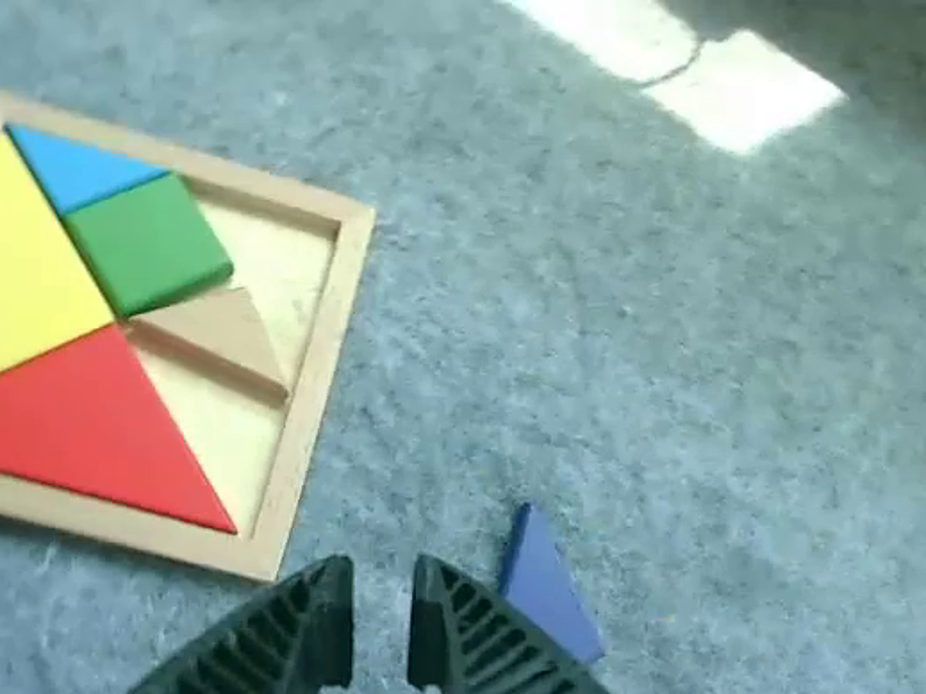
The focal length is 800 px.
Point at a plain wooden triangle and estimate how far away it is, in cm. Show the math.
Location: (214, 329)
Opposite edges: (207, 362), (241, 287)
Size in the image = √((241 − 207)² + (362 − 287)²) = 82 px
True size ≈ 2.5 cm
Distance from the camera = focal length × true size / size in the image = 800 × 2.5 / 82 = 24.4 cm
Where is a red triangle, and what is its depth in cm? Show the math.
Location: (75, 420)
Opposite edges: (52, 484), (90, 334)
Size in the image = √((90 − 52)² + (484 − 334)²) = 155 px
True size ≈ 4.2 cm
Distance from the camera = focal length × true size / size in the image = 800 × 4.2 / 155 = 21.7 cm
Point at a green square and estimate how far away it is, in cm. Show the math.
Location: (147, 241)
Opposite edges: (93, 273), (203, 218)
Size in the image = √((203 − 93)² + (273 − 218)²) = 123 px
True size ≈ 3.5 cm
Distance from the camera = focal length × true size / size in the image = 800 × 3.5 / 123 = 22.8 cm
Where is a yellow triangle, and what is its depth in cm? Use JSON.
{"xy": [13, 293], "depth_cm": 21.8}
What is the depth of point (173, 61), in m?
0.256
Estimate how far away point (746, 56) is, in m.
0.305
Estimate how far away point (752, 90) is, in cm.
30.1
